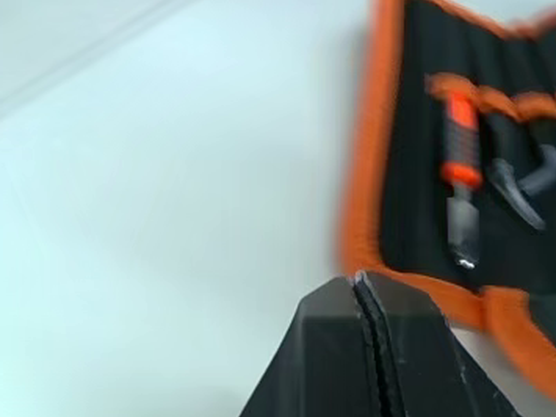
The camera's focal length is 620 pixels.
What is the depth value of the spot at (x=456, y=72)? Tell me briefly.

Close to 21.5 cm.

The spot at (x=454, y=157) is how far from the spot at (x=536, y=372)? Tell me briefly.

7.7 cm

Is it more than 30 cm from the camera to the spot at (x=536, y=372)?

No.

Say the depth of the spot at (x=299, y=364). Tell me briefly.

Roughly 6.7 cm.

The spot at (x=472, y=119) further away than the spot at (x=523, y=359)?

Yes.

How much farther off is the spot at (x=454, y=157) than the spot at (x=501, y=286)? Tell me briefly.

2.8 cm.

